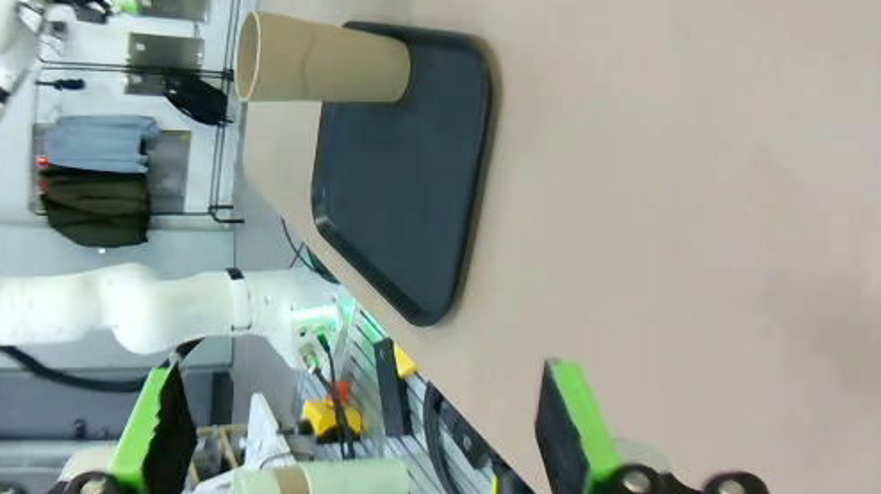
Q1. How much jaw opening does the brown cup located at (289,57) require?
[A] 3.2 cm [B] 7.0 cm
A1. [B]

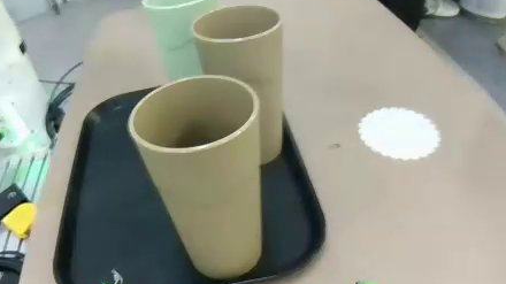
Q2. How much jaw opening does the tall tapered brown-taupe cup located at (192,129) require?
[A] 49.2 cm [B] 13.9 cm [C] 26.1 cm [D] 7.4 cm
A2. [D]

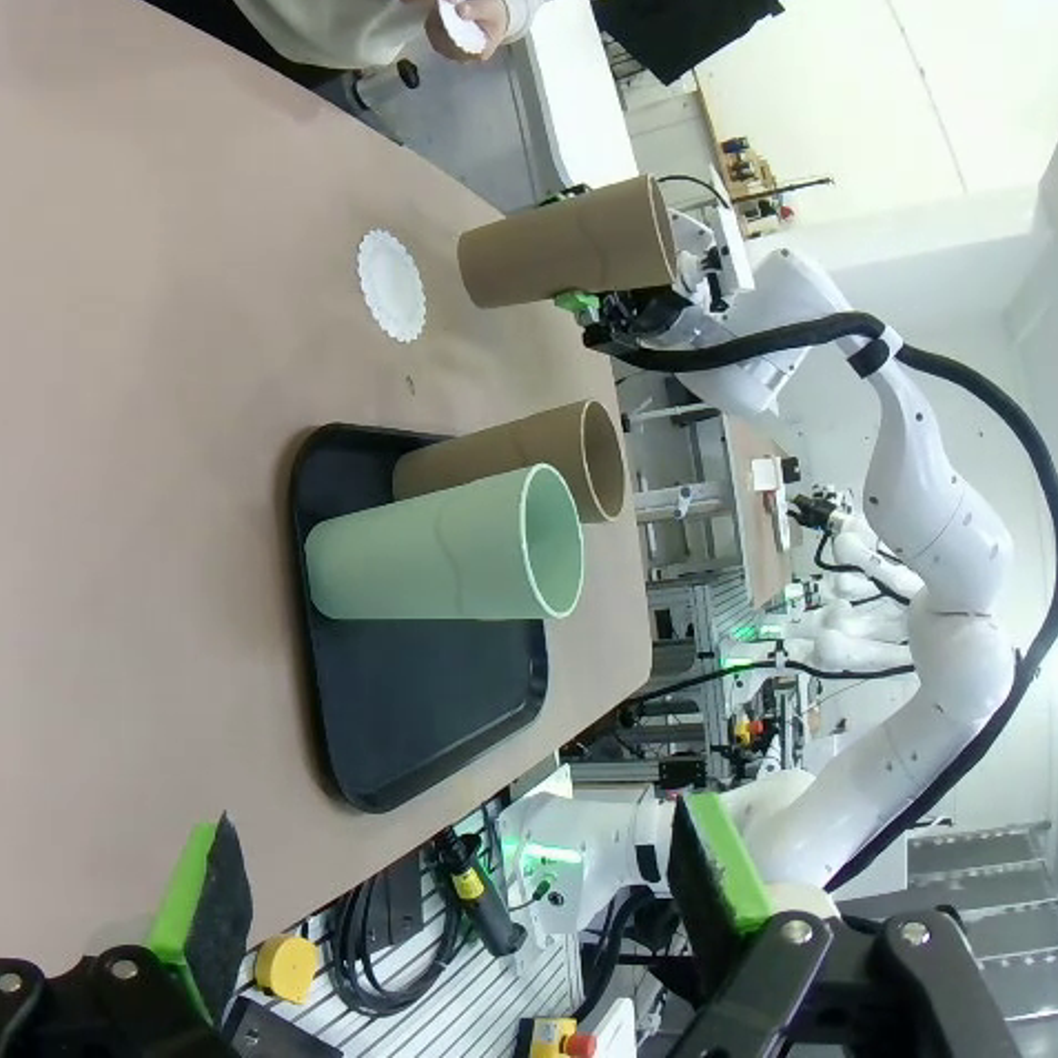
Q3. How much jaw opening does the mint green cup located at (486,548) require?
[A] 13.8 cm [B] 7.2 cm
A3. [B]

